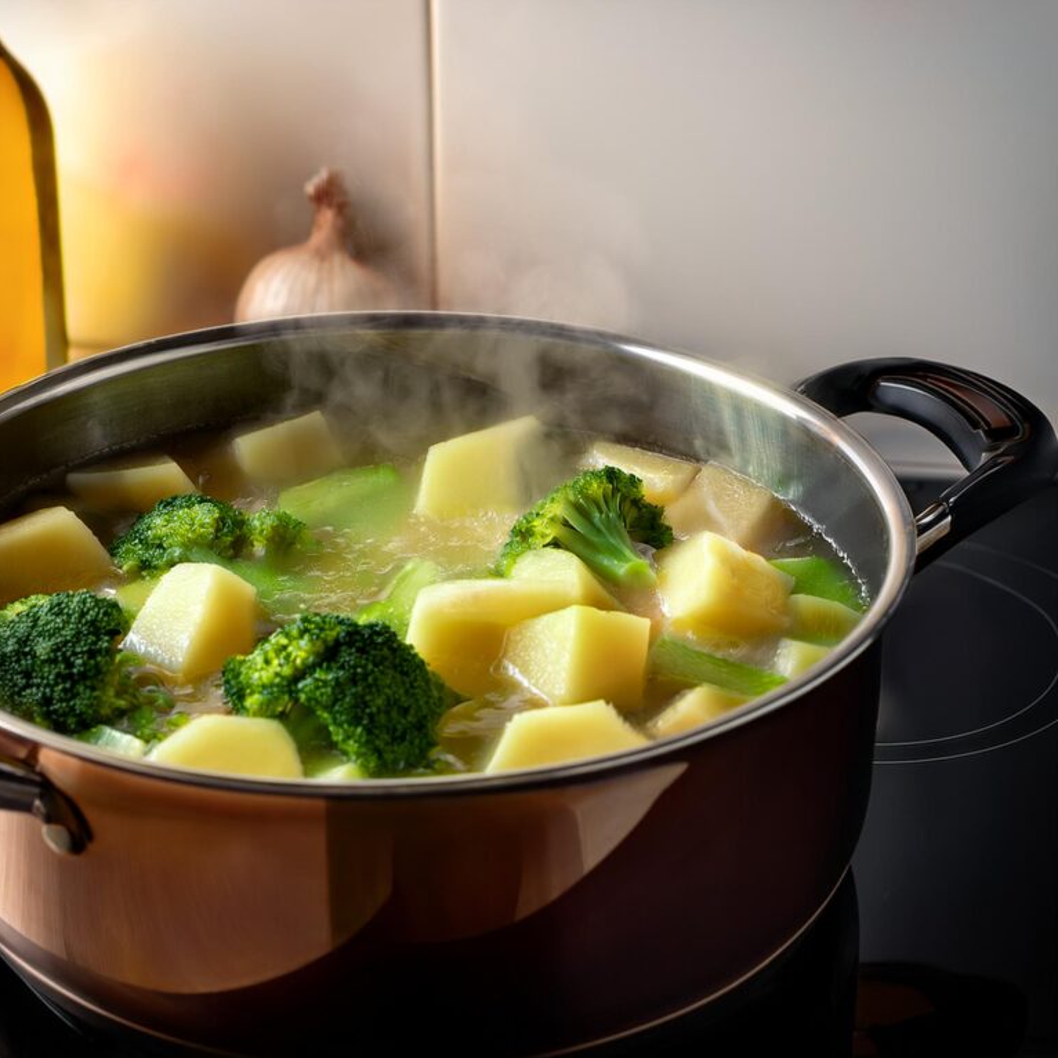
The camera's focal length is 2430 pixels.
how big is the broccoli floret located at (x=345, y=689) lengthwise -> 0.052 m.
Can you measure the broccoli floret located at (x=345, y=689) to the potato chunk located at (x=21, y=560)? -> 0.136 m.
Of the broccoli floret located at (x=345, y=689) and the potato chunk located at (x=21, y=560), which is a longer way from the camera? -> The potato chunk.
